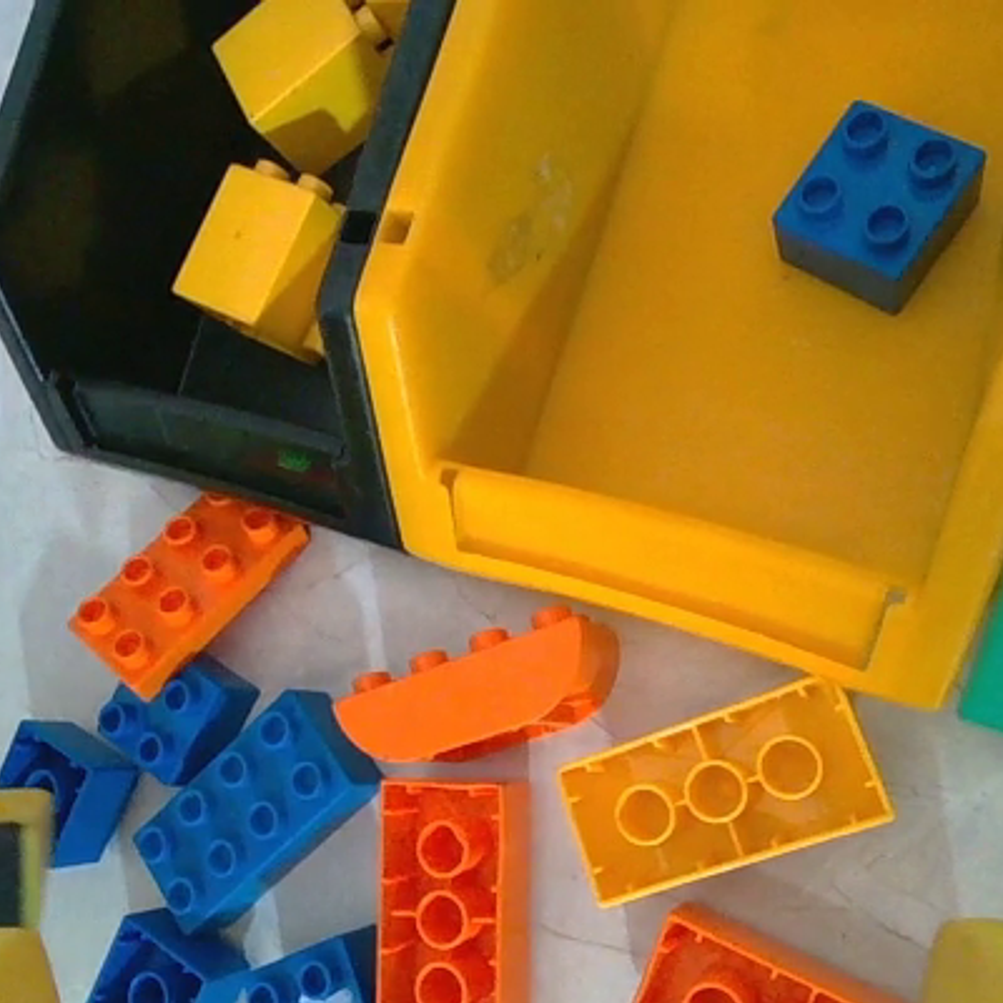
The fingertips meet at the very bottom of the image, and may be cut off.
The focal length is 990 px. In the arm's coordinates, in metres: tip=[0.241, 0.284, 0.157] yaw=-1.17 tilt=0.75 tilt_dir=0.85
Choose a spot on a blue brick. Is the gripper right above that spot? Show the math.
Blue brick: at (891, 186)
Spot straight below the gripper: (708, 879)
Error right in the picture ≈ 0.048 m
Error up in the picture ≈ 0.144 m
Picture right, in the arm's axes = (cos(yaw), sin(yaw)) = (cos(-1.17), sin(-1.17)) = (0.390, -0.921)
Picture up, in the arm's axes = (-sin(yaw), cos(yaw)) = (0.921, 0.390)
Move = error right · picture right + error up · picture up = 0.048 · (0.390, -0.921) + 0.144 · (0.921, 0.390) = (0.151, 0.012) m
New position = tip + move = (0.241, 0.284) + (0.151, 0.012) = (0.392, 0.296) m
Length of the move = √(0.151² + 0.012²) = 0.151 m
Lined up (within 0.02 m)? 0.151 ≥ 0.02, so no
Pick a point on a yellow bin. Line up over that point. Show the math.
Yellow bin: at (635, 414)
Spot straight below the gripper: (708, 879)
Error right in the picture ≈ -0.014 m
Error up in the picture ≈ 0.110 m
Picture right, in the arm's axes = (cos(yaw), sin(yaw)) = (cos(-1.17), sin(-1.17)) = (0.390, -0.921)
Picture up, in the arm's axes = (-sin(yaw), cos(yaw)) = (0.921, 0.390)
Move = error right · picture right + error up · picture up = -0.014 · (0.390, -0.921) + 0.110 · (0.921, 0.390) = (0.096, 0.056) m
New position = tip + move = (0.241, 0.284) + (0.096, 0.056) = (0.337, 0.340) m
Length of the move = √(0.096² + 0.056²) = 0.111 m
Lined up already (within 0.02 m)? 0.111 ≥ 0.02, so no
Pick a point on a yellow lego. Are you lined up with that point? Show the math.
Yellow lego: at (745, 783)
Spot straight below the gripper: (708, 879)
Error right in the picture ≈ 0.008 m
Error up in the picture ≈ 0.019 m
Picture right, in the arm's axes = (cos(yaw), sin(yaw)) = (cos(-1.17), sin(-1.17)) = (0.390, -0.921)
Picture up, in the arm's axes = (-sin(yaw), cos(yaw)) = (0.921, 0.390)
Move = error right · picture right + error up · picture up = 0.008 · (0.390, -0.921) + 0.019 · (0.921, 0.390) = (0.021, 0.000) m
New position = tip + move = (0.241, 0.284) + (0.021, 0.000) = (0.262, 0.284) m
Length of the move = √(0.021² + 0.000²) = 0.021 m
Lined up (within 0.02 m)? 0.021 ≥ 0.02, so no
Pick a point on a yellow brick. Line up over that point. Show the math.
Yellow brick: at (299, 61)
Spot straight below the gripper: (708, 879)
Error right in the picture ≈ -0.091 m
Error up in the picture ≈ 0.210 m
Picture right, in the arm's axes = (cos(yaw), sin(yaw)) = (cos(-1.17), sin(-1.17)) = (0.390, -0.921)
Picture up, in the arm's axes = (-sin(yaw), cos(yaw)) = (0.921, 0.390)
Move = error right · picture right + error up · picture up = -0.091 · (0.390, -0.921) + 0.210 · (0.921, 0.390) = (0.158, 0.166) m
New position = tip + move = (0.241, 0.284) + (0.158, 0.166) = (0.399, 0.450) m
Length of the move = √(0.158² + 0.166²) = 0.229 m
Lined up already (within 0.02 m)? 0.229 ≥ 0.02, so no
